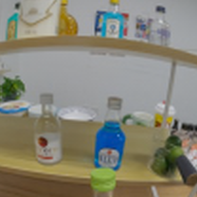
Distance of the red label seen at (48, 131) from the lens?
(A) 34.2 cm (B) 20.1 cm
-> (B) 20.1 cm
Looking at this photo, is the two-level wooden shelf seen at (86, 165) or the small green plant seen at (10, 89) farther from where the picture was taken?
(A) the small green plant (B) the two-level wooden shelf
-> (A) the small green plant
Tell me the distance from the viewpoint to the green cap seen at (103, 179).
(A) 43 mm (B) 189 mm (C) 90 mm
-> (C) 90 mm
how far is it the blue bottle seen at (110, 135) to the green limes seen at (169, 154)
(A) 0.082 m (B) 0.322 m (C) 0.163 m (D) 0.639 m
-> (A) 0.082 m
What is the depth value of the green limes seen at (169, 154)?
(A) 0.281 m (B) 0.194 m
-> (B) 0.194 m
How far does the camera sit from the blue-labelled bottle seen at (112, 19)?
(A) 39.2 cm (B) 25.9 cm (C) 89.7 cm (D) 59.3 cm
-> (B) 25.9 cm
